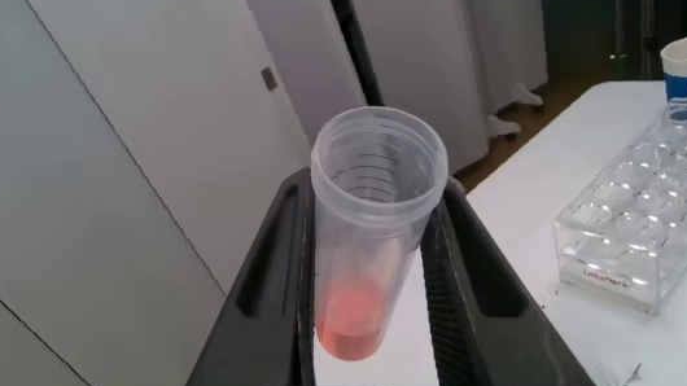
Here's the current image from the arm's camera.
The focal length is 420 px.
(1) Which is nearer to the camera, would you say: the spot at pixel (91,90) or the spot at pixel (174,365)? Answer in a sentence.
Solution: Looking at the spot at pixel (91,90) and the spot at pixel (174,365), what sits nearer the lens is the spot at pixel (91,90).
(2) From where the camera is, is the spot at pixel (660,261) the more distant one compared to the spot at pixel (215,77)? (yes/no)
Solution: no
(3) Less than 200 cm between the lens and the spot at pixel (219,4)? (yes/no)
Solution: yes
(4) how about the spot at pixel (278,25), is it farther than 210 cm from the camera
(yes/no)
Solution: no
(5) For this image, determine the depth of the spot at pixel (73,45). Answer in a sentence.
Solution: From the viewpoint of this photo, the spot at pixel (73,45) is 83.9 cm away.
